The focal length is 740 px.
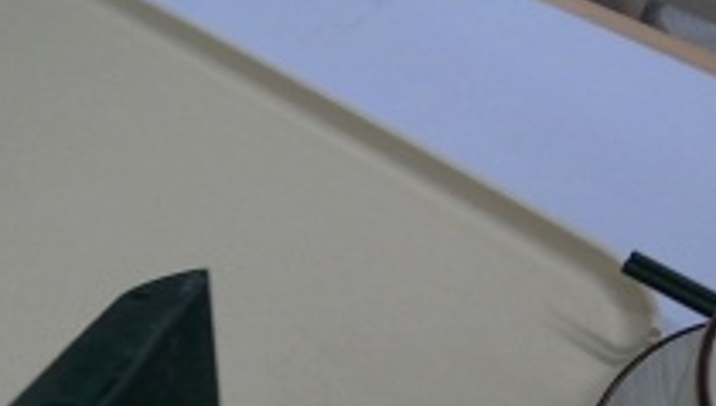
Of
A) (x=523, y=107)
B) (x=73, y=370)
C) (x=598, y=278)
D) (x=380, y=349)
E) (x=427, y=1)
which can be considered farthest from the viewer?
(x=427, y=1)

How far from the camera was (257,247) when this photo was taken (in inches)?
9.59

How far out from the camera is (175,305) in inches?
3.31

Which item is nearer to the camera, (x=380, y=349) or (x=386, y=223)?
(x=380, y=349)

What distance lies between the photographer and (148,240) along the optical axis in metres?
0.239

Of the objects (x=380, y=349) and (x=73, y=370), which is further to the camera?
(x=380, y=349)

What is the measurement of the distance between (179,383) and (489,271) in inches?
7.00

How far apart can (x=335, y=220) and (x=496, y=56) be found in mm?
176

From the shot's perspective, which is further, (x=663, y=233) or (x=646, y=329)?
(x=663, y=233)

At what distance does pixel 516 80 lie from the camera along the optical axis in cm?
37.4

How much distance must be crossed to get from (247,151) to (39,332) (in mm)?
109

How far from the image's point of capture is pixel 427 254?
0.251m

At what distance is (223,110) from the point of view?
0.308 m

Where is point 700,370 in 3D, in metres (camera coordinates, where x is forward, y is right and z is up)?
(0.126, 0.061, -0.030)

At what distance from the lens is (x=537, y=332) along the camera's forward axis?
0.227m

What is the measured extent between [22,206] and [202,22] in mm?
162

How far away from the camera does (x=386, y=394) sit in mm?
199

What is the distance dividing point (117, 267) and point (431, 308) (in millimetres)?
96

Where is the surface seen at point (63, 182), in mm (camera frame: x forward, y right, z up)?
(258, -99, 6)

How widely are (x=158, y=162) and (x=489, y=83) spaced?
0.171m

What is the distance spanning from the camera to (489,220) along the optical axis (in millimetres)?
269

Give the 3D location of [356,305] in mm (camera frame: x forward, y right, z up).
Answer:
(226, 0, -32)

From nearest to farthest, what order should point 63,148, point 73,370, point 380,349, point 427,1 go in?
point 73,370 → point 380,349 → point 63,148 → point 427,1
